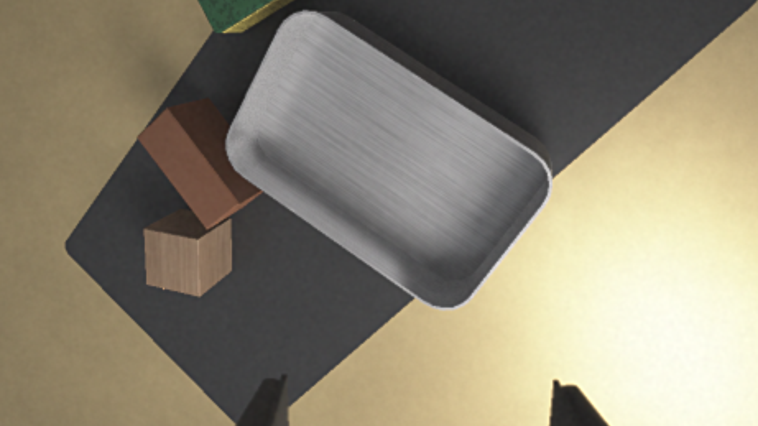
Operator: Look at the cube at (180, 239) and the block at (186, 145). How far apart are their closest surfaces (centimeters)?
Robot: 1.5
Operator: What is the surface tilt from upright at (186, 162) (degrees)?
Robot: 90
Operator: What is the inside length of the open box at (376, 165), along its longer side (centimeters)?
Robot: 18.5
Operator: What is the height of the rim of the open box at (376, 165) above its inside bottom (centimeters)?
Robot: 4.0
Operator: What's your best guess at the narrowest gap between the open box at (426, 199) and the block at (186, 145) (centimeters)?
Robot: 0.8
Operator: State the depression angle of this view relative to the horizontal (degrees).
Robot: 65
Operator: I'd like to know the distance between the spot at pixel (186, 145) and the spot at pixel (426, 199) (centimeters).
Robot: 16.3
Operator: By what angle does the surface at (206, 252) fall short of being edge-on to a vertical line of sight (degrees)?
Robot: 2
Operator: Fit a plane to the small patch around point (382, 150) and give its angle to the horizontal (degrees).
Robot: 0
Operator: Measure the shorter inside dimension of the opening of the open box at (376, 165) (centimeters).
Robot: 11.6
